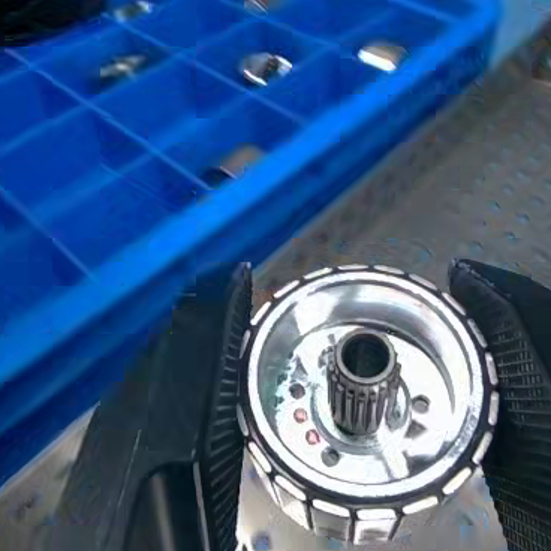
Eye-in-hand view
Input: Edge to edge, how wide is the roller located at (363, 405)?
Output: about 3.5 cm
